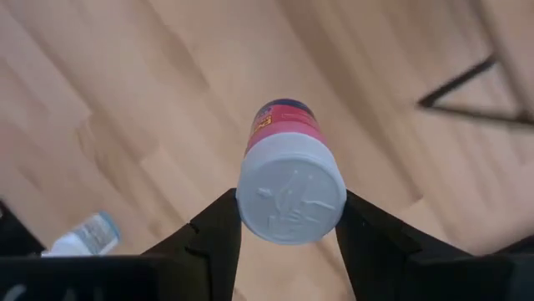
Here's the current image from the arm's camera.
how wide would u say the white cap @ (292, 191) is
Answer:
3.5 centimetres
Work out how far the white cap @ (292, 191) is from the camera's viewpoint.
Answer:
8.8 centimetres
